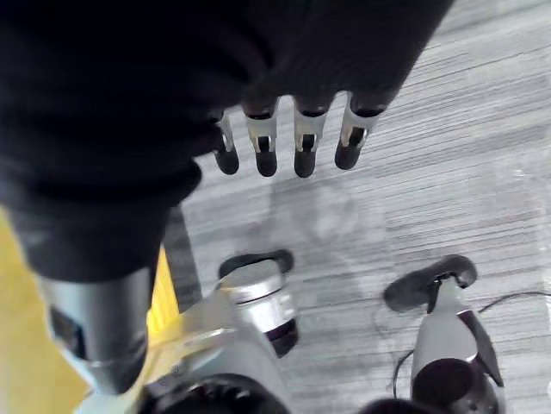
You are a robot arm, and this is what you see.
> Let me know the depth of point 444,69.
around 54.2 centimetres
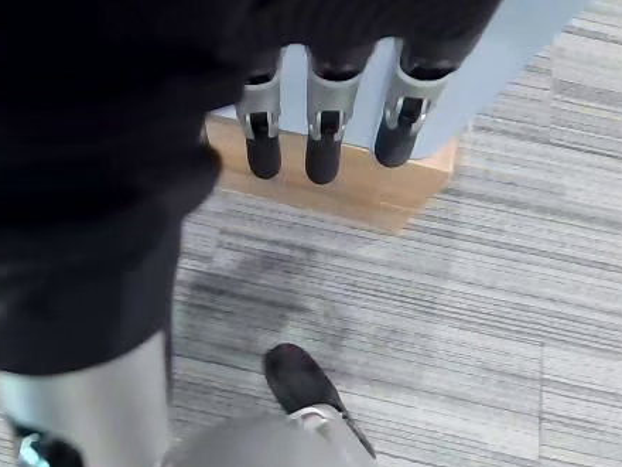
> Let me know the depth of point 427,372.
around 59.8 centimetres
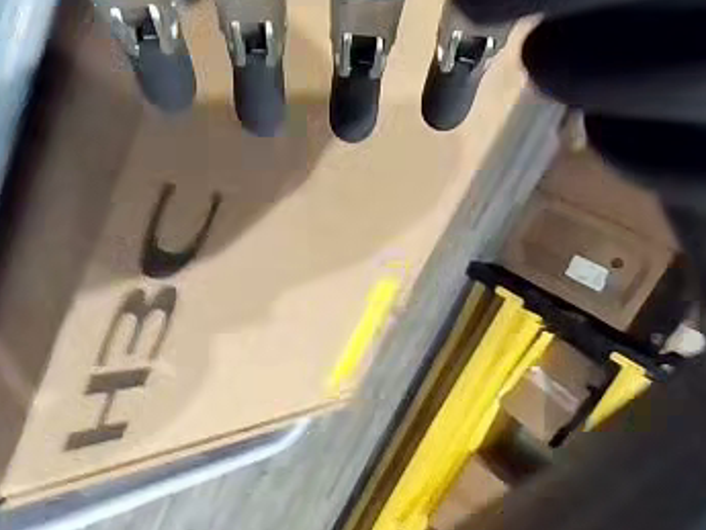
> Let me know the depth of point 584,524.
around 18.3 centimetres
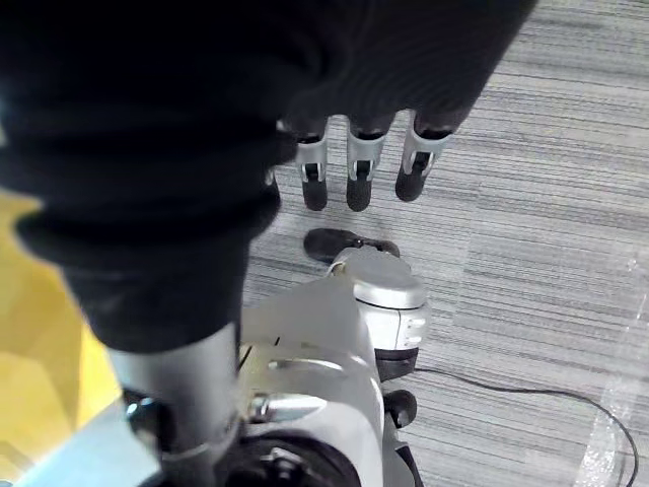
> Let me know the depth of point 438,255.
around 59.8 centimetres
